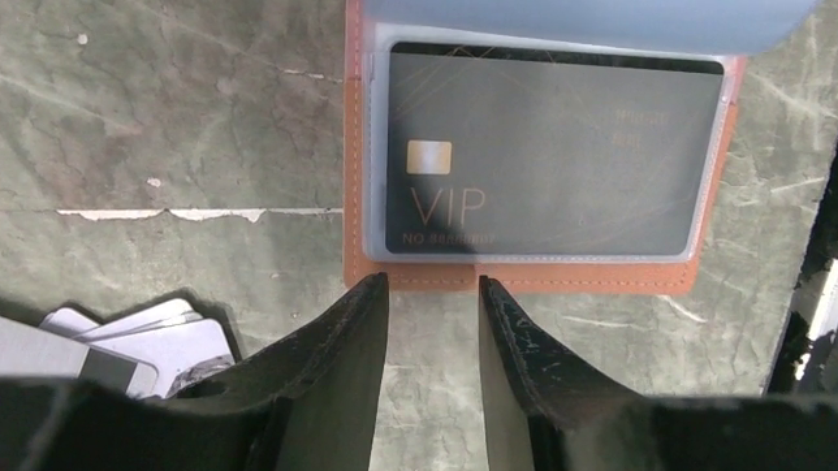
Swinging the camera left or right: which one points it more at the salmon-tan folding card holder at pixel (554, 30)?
right
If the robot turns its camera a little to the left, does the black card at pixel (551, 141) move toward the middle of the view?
no
